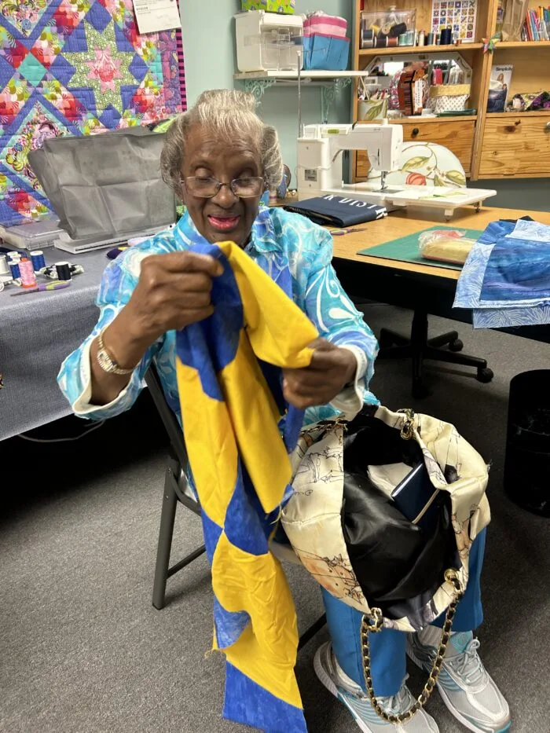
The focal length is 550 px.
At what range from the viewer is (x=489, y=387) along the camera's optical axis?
2643 mm

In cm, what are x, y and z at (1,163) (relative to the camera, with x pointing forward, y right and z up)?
(206, -102, 75)

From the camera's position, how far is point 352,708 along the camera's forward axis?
113 centimetres

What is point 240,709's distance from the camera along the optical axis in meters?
1.09

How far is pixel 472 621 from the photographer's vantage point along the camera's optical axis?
3.73 feet

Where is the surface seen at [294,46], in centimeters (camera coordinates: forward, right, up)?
(286, 10, 165)

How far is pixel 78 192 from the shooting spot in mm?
1746

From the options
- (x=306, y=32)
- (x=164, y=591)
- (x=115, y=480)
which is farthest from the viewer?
(x=306, y=32)

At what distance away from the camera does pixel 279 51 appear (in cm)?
287

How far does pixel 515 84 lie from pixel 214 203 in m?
3.31

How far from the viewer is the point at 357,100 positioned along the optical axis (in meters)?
3.36

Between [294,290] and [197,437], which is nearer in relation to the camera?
[197,437]

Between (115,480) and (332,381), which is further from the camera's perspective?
(115,480)

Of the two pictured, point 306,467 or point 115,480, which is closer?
point 306,467

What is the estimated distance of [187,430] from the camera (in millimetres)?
848

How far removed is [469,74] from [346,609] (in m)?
3.45

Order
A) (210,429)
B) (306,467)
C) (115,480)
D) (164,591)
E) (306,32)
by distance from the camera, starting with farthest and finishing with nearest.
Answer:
1. (306,32)
2. (115,480)
3. (164,591)
4. (306,467)
5. (210,429)

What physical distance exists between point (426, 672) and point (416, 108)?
3.13 m

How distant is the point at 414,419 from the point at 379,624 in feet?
1.22

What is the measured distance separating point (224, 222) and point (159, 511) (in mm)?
1214

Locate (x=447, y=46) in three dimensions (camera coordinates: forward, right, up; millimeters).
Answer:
(3178, 990, 1836)

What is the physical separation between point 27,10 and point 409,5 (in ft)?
7.61

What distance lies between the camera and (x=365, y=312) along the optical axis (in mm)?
3594
